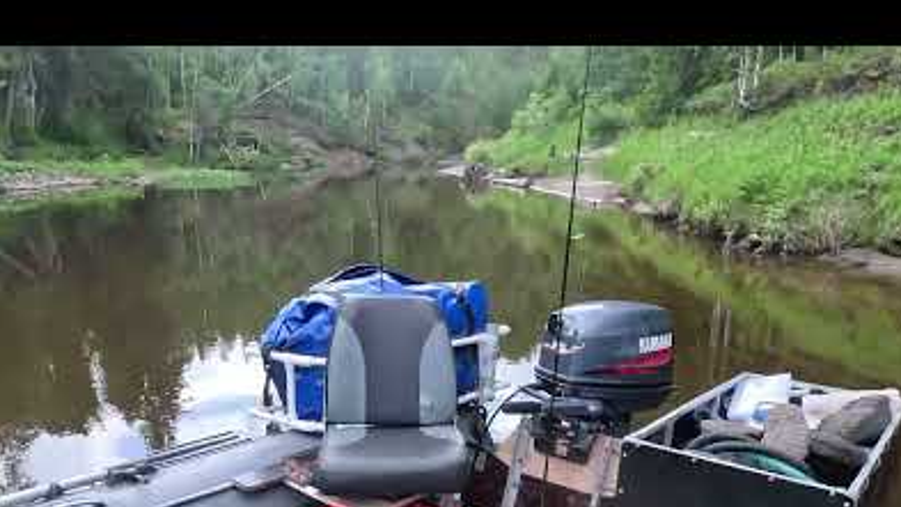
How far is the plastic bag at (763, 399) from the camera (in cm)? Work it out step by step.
Edges: (728, 402), (789, 402)
Real size ~ 23.1 cm
Size in the image = 789 - 728 = 61 px
Focal length ~ 750 px
Distance from the camera = focal length * real size / size in the image = 750 * 23.1 / 61 = 284.0 cm
